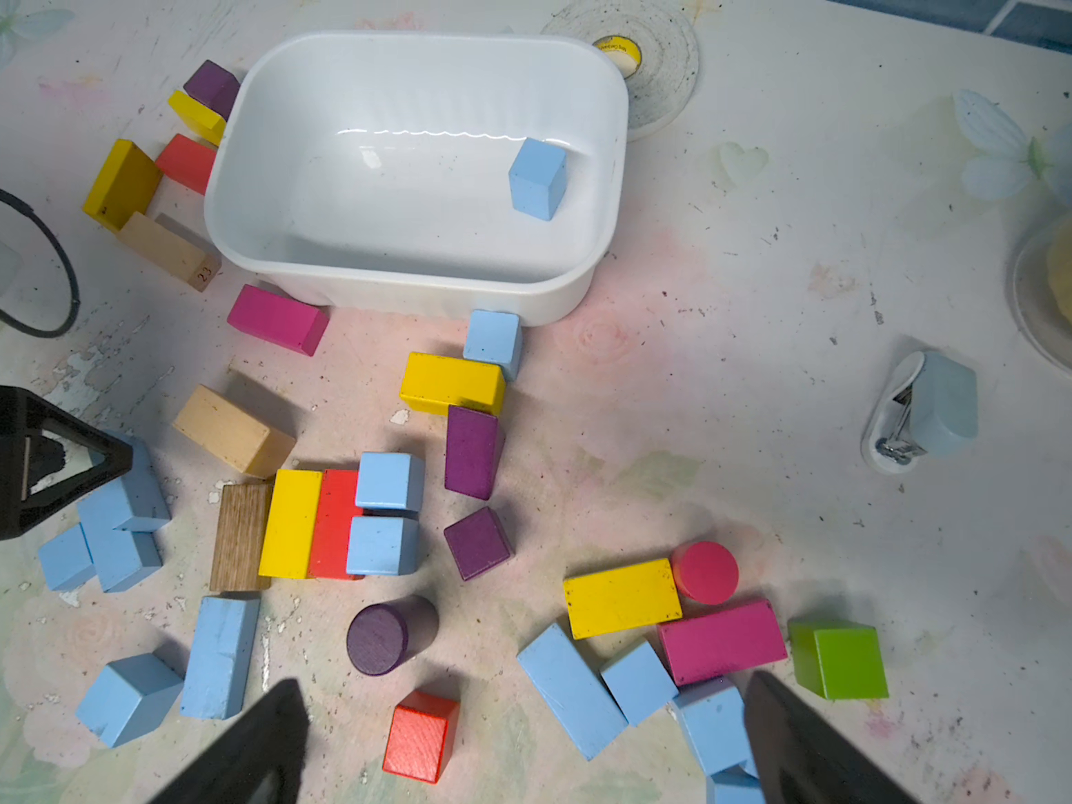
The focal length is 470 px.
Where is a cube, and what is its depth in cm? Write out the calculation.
Position in the image: (127, 702)
Edge pixels: (100, 674), (159, 725)
Size in pixels = sqrt((159 - 100)^2 + (725 - 674)^2) = 78 px
True size ≈ 4.2 cm
Depth = focal length * true size / size in pixels = 470 * 4.2 / 78 = 25.3 cm
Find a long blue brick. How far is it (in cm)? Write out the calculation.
Position in the image: (583, 705)
Edge pixels: (549, 707), (595, 675)
Size in pixels = sqrt((595 - 549)^2 + (707 - 675)^2) = 56 px
True size ≈ 2.9 cm
Depth = focal length * true size / size in pixels = 470 * 2.9 / 56 = 24.3 cm
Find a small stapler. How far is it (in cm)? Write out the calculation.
Position in the image: (923, 420)
Edge pixels: (879, 398), (969, 440)
Size in pixels = sqrt((969 - 879)^2 + (440 - 398)^2) = 99 px
True size ≈ 5.3 cm
Depth = focal length * true size / size in pixels = 470 * 5.3 / 99 = 25.2 cm
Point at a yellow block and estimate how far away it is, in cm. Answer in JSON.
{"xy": [619, 598], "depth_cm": 25.5}
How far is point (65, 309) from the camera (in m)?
0.347
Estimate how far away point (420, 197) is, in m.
0.342
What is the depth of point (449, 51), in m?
0.301
